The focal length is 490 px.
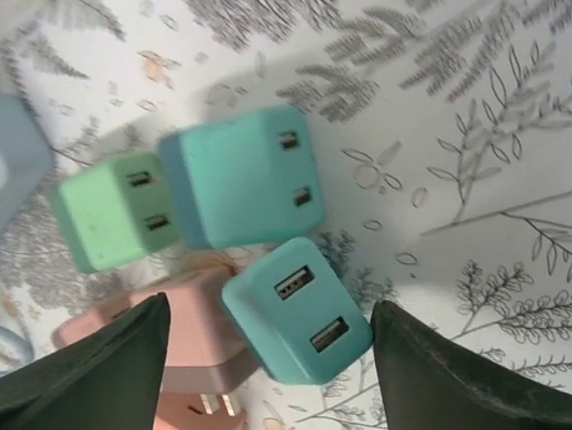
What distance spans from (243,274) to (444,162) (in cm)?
6.7

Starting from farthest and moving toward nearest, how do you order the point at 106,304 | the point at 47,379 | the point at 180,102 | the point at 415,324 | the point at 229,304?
1. the point at 106,304
2. the point at 180,102
3. the point at 229,304
4. the point at 415,324
5. the point at 47,379

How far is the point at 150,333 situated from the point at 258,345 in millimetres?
35

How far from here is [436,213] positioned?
0.490 feet

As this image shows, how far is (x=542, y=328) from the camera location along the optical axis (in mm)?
142

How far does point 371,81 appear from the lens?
0.490 feet

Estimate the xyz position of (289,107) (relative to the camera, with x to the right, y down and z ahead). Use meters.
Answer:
(0.001, -0.033, 0.153)

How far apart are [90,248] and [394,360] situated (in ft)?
0.439

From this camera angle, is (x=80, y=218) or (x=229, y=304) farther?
(x=80, y=218)

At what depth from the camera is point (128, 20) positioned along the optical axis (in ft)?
0.624

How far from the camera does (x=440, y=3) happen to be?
0.440 feet

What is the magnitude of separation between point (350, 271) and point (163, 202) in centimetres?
8.1

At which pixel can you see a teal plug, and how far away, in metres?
[295, 310], 0.139 metres

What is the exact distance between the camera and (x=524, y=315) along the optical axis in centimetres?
14.4

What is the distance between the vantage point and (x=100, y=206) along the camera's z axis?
188 millimetres

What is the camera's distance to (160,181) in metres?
0.199

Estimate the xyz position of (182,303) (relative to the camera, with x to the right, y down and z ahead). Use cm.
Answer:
(-3.9, 3.3, 18.0)

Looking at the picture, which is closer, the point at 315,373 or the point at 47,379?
the point at 47,379
